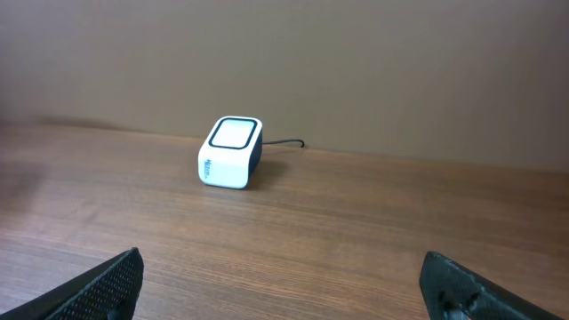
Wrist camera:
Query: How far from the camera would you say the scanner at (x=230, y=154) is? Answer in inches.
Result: Approximately 18.5 in.
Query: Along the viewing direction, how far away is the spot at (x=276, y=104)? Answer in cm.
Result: It's 61.7 cm away.
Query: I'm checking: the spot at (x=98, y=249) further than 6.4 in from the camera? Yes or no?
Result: yes
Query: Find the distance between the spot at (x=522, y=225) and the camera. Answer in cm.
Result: 40.3 cm or so.
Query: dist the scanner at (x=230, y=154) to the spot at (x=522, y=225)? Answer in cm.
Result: My estimate is 44.0 cm.
